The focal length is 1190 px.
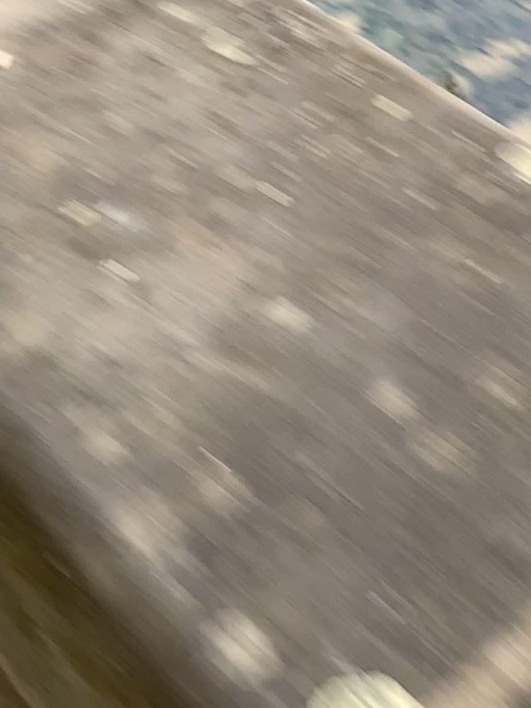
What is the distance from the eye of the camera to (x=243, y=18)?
3.09ft

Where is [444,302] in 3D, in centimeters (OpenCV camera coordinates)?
(11, -3, 76)

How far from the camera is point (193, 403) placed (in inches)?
28.1

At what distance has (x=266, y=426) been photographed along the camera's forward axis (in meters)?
0.70

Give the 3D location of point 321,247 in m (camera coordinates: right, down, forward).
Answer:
(0.04, -0.07, 0.79)

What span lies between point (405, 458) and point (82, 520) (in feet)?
0.60

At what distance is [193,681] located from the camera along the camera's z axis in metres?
0.63

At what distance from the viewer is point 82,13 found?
97 centimetres

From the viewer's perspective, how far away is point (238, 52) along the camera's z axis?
0.92 m

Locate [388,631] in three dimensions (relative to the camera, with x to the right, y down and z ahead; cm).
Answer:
(6, 14, 62)

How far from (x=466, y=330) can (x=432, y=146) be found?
17cm

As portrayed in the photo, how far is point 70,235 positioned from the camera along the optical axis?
0.81 meters

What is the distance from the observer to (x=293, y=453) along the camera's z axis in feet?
2.27

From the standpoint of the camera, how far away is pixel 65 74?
3.02 ft
